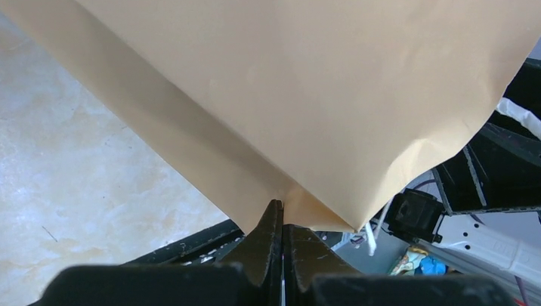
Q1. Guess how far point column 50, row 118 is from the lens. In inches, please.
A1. About 10.1 inches

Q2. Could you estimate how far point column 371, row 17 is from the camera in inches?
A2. About 5.2 inches

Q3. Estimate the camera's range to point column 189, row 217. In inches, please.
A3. About 14.5 inches

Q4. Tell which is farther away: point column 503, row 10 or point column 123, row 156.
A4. Point column 123, row 156

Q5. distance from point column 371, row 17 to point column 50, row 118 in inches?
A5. About 9.7 inches

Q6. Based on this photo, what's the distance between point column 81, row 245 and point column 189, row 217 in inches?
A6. About 4.2 inches

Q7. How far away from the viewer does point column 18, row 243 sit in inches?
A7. About 10.4 inches

